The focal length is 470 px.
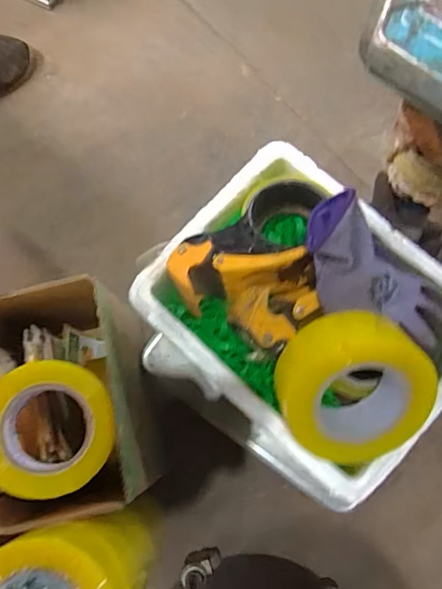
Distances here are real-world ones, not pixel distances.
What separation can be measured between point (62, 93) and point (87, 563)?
2.393 feet

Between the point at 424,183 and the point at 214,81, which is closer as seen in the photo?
the point at 424,183

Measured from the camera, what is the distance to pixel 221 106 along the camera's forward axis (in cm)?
79.4

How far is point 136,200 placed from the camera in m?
0.76

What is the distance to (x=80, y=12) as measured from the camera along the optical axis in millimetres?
847

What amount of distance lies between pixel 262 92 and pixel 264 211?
398mm

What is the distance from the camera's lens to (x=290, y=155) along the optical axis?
19.13 inches

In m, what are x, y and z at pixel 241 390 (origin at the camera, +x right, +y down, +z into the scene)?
(0.020, 0.091, 0.433)

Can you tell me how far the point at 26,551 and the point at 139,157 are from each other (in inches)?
23.64

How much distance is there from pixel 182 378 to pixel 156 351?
0.160 feet

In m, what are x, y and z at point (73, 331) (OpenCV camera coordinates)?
(-0.186, 0.048, 0.591)

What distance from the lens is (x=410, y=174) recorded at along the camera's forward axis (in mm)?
514

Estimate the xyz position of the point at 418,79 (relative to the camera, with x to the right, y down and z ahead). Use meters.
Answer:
(0.145, -0.156, 0.351)

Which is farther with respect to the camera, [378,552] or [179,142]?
[179,142]

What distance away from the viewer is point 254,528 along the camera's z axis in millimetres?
637

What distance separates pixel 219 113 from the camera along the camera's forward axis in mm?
791

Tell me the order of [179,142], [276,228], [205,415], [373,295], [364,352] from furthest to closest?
[179,142]
[205,415]
[276,228]
[373,295]
[364,352]

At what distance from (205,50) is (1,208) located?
428mm

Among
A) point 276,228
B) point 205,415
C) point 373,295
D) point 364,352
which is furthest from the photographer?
point 205,415

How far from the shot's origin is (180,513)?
0.64 meters

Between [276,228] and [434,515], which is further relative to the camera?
[434,515]

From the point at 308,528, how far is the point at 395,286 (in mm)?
397

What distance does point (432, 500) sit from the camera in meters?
0.64
